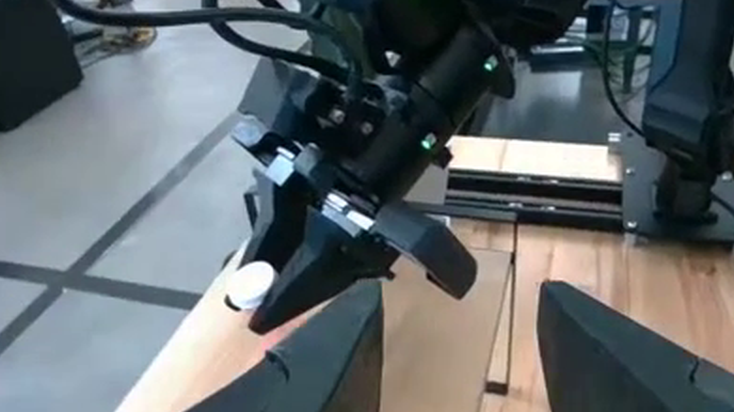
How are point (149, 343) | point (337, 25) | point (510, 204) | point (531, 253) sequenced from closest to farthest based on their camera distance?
1. point (337, 25)
2. point (531, 253)
3. point (510, 204)
4. point (149, 343)

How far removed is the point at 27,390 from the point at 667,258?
168.9 cm

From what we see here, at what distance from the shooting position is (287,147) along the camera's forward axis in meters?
0.33

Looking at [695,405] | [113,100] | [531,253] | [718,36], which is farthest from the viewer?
[113,100]

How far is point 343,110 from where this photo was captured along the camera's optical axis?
30.8 cm

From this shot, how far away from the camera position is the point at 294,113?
31.3 cm

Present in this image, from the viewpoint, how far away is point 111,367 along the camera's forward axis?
1718 millimetres

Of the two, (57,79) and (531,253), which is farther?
(57,79)

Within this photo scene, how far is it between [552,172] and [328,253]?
50.9cm

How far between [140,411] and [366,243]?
162 millimetres

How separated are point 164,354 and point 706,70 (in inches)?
20.34

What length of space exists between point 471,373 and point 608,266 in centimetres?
33.1

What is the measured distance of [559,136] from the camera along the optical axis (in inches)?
91.08

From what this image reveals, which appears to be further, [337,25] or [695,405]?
[337,25]

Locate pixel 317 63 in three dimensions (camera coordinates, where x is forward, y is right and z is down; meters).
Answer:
(0.311, -0.024, -0.072)

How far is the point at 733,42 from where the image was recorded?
0.53 meters

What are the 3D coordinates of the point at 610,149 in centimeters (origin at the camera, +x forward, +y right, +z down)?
(77.3, 31.9, -7.4)

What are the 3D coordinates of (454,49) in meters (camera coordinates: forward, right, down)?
(0.307, 0.045, -0.079)

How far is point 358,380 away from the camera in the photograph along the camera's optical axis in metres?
0.08

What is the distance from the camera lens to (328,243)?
31.4 cm

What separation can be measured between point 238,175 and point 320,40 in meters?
2.23

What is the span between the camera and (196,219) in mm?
2268
